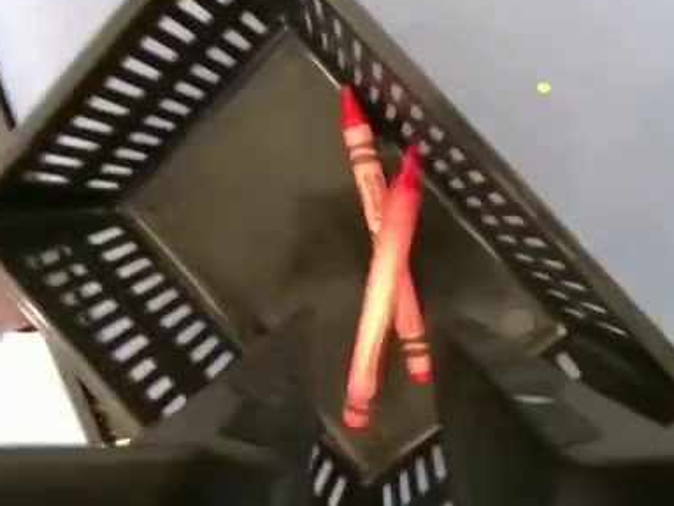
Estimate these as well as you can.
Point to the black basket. column 118, row 255
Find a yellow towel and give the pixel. No yellow towel visible
